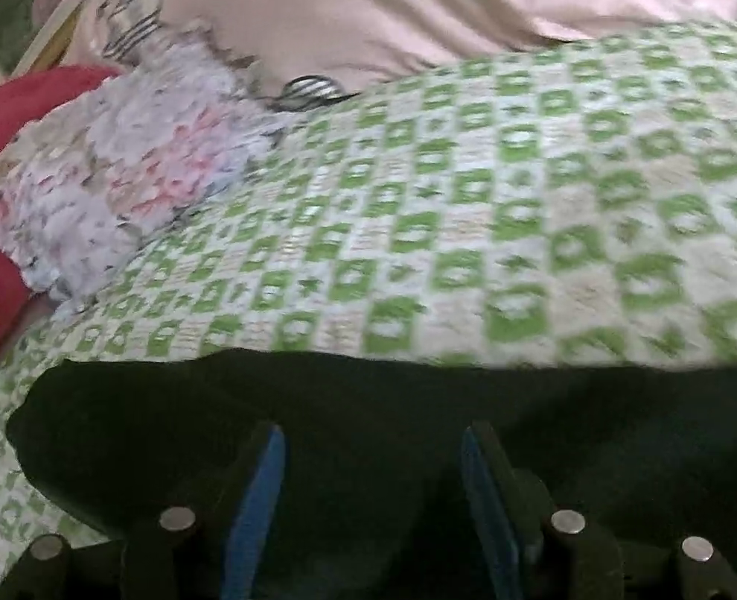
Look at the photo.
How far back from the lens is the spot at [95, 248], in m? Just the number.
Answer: 0.516
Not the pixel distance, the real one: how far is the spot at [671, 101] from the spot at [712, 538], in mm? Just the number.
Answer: 362
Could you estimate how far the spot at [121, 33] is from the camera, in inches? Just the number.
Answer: 22.1
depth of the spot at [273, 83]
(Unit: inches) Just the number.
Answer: 22.7
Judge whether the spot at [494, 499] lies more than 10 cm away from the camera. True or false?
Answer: False.
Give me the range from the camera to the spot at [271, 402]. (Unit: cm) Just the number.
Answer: 25.5
